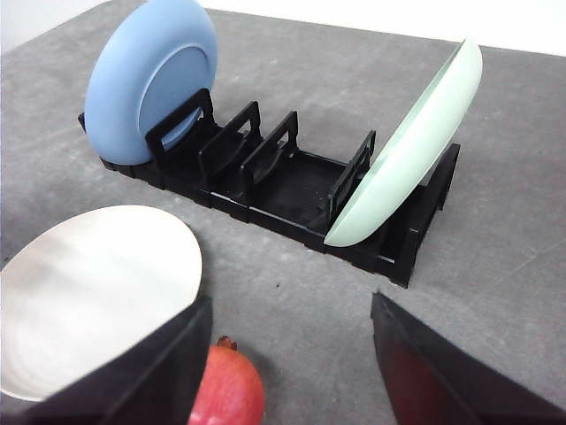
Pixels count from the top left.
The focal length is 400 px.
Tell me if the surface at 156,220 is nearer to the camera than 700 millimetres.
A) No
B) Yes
B)

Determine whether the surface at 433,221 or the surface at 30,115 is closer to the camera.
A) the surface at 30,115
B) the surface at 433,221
B)

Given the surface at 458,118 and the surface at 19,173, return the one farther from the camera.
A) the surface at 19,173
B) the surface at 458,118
A)

